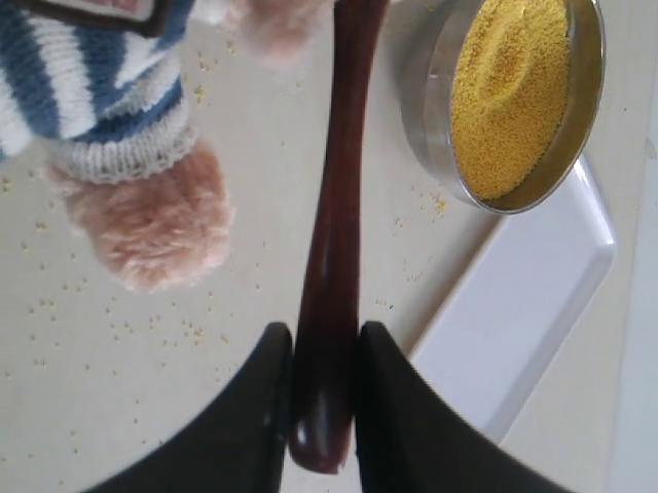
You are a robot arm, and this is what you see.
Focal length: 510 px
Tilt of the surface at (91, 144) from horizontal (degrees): 36
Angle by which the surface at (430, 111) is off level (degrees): 85
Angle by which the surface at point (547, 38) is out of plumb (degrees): 59
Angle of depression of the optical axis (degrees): 50
